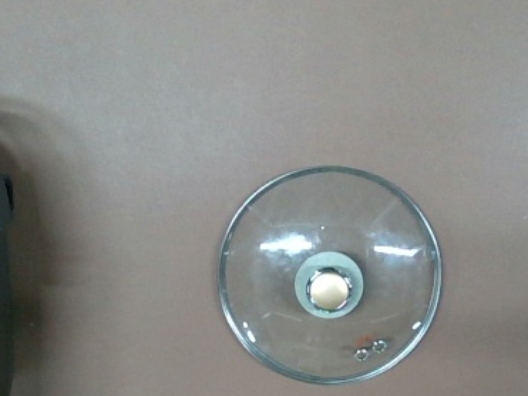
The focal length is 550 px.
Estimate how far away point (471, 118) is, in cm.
56.5
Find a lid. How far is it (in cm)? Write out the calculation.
Location: (330, 261)
Edges: (218, 275), (440, 275)
Size in the image = 440 - 218 = 222 px
Actual size: about 24.0 cm
Depth = focal length * actual size / size in the image = 550 * 24.0 / 222 = 59.5 cm
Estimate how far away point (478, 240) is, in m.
0.59
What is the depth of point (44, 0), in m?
0.56
